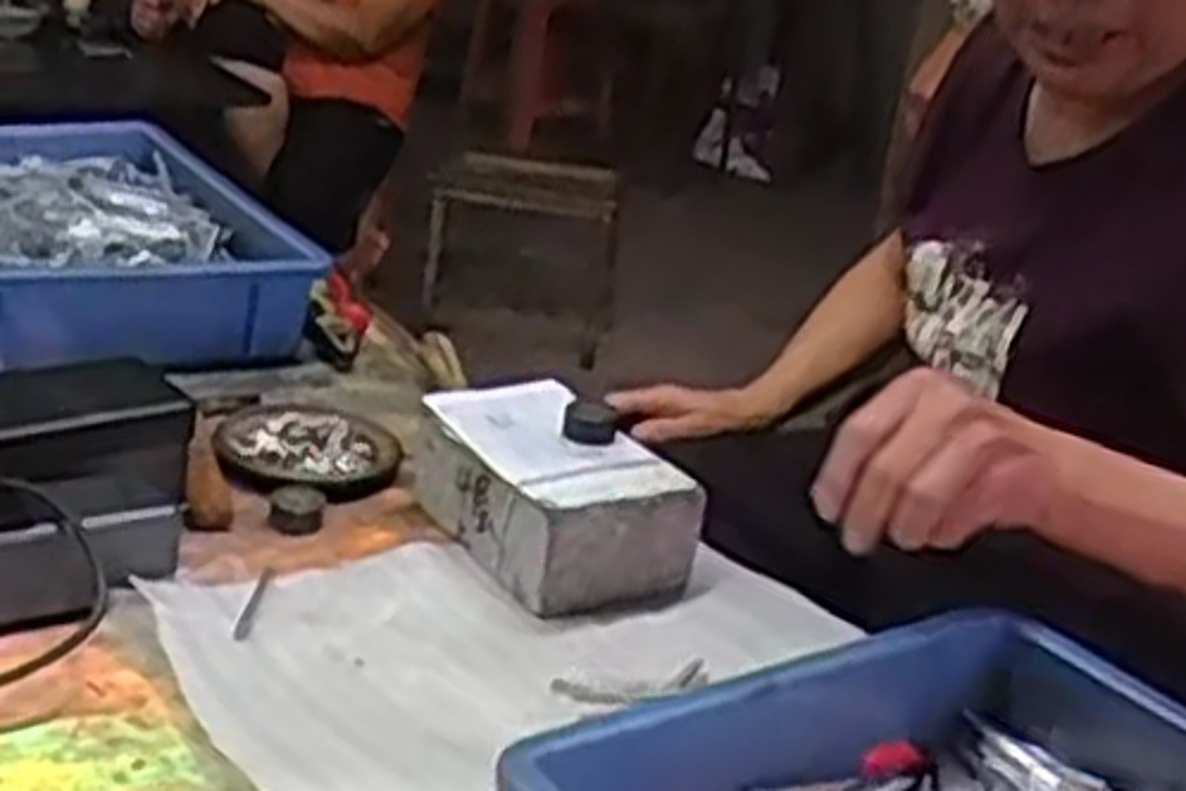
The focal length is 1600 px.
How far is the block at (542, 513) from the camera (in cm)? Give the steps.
Endpoints: (423, 399), (683, 591)
Actual size ≈ 18.6 cm
Apparent size = √((683 - 423)² + (591 - 399)²) = 323 px
Distance = focal length · actual size / apparent size = 1600 · 18.6 / 323 = 92.1 cm
